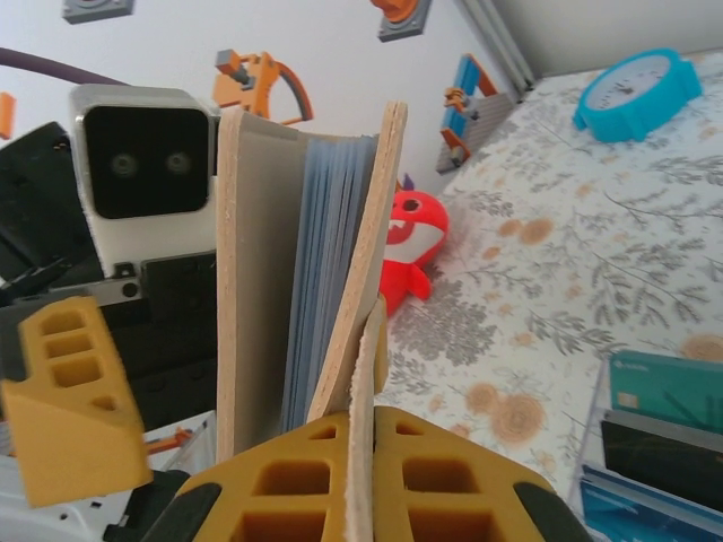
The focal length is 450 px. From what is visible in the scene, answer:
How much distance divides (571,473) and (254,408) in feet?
0.960

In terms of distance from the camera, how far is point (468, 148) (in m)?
0.802

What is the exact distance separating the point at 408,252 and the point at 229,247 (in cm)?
47.2

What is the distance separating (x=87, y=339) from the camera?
12.7 centimetres

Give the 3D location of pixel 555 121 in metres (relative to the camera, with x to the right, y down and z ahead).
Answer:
(0.267, -0.206, 0.613)

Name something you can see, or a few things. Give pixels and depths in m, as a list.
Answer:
- card holder (339,248): 0.092 m

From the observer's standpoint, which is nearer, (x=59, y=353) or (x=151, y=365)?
(x=59, y=353)

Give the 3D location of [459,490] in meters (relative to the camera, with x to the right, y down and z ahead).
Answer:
(0.015, 0.035, 0.070)

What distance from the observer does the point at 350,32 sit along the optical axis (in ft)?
2.198

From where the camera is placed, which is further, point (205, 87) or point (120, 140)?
point (205, 87)

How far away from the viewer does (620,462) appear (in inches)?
9.97

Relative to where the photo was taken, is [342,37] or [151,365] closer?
[151,365]

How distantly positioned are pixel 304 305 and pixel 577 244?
0.415 metres

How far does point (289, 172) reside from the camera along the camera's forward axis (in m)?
0.099

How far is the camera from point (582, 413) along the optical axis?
335 millimetres

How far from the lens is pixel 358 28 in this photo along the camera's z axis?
67.3 centimetres

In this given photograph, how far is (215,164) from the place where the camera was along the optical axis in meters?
0.171
